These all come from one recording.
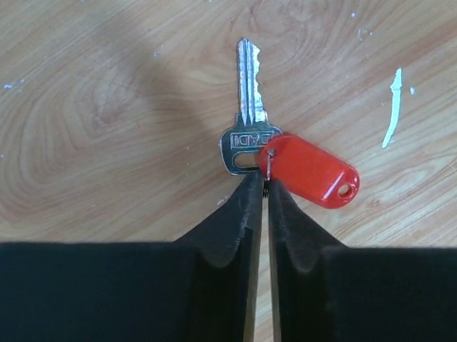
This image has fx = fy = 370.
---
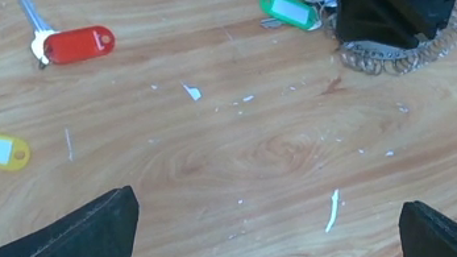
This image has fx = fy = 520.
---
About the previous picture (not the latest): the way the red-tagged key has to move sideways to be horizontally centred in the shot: left.
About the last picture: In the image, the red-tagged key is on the left.
